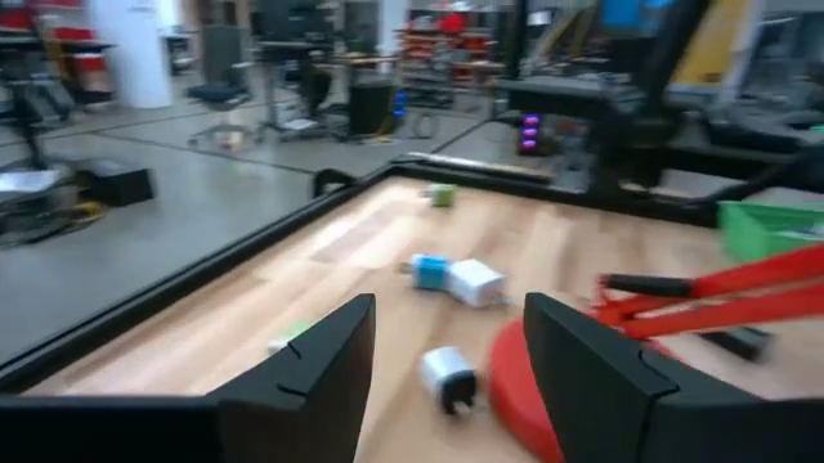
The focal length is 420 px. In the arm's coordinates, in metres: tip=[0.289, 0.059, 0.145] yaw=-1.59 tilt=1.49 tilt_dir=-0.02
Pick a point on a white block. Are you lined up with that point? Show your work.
White block: pixel (460, 279)
Spot straight below the gripper: below the image
Gap right in the image ≈ 0.035 m
Gap up in the image ≈ 0.253 m
Image right, in the arm's axes = (cos(yaw), sin(yaw)) = (cos(-1.59), sin(-1.59)) = (-0.019, -1.000)
Image up, in the arm's axes = (-sin(yaw), cos(yaw)) = (1.000, -0.019)
Move = gap right * image right + gap up * image up = 0.035 * (-0.019, -1.000) + 0.253 * (1.000, -0.019) = (0.252, -0.040) m
Goal = tip + move = (0.289, 0.059) + (0.252, -0.040) = (0.541, 0.019) m
Distance to move = sqrt(0.252^2 + (-0.040)^2) = 0.255 m
Lined up (within 0.02 m)? 0.255 >= 0.02, so no
